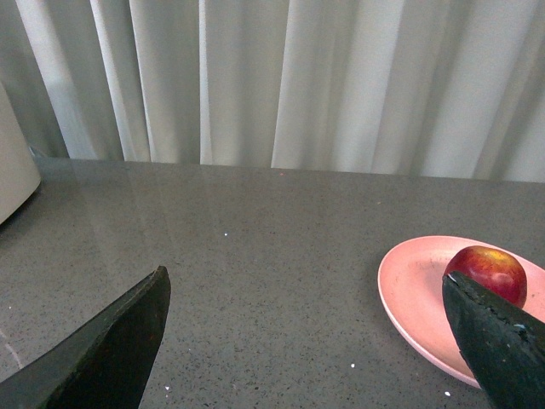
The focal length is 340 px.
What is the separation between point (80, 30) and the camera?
630mm

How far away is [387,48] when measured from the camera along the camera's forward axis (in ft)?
1.867

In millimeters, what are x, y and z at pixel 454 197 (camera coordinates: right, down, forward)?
(341, -22, 632)

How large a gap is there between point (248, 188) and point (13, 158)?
1.296ft

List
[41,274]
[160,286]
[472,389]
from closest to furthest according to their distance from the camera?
[160,286]
[472,389]
[41,274]

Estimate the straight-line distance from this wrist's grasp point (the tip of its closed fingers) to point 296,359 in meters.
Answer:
0.276

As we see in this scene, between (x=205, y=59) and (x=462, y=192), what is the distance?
0.541m

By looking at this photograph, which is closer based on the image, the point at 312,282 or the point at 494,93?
the point at 312,282

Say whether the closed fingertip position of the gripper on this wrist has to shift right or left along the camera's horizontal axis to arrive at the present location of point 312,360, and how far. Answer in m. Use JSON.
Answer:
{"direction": "right", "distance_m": 0.033}

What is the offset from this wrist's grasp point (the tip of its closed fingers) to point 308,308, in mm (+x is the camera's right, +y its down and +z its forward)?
(34, 95, 300)

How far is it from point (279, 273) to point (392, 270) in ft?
0.481

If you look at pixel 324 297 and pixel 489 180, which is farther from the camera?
pixel 489 180

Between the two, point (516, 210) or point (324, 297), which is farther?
point (516, 210)

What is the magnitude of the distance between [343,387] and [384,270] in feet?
0.517

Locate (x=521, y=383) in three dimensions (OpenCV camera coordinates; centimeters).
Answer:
(5.3, 3.7, 7.2)

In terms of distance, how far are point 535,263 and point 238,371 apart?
0.432 m

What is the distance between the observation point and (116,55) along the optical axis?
618mm

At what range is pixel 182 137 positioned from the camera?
736mm

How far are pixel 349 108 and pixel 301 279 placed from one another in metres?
0.375

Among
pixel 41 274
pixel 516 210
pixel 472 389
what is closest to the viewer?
pixel 472 389

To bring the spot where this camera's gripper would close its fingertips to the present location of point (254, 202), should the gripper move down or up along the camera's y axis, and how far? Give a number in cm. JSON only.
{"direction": "up", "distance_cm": 3.4}

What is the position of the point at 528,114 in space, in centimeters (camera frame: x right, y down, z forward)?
(49.2, -18.2, 64.6)

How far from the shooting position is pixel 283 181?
27.07 inches

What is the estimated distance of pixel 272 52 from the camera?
0.621 metres

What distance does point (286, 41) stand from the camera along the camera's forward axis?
576 mm

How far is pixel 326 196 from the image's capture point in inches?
25.03

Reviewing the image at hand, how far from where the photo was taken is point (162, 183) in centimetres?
68.4
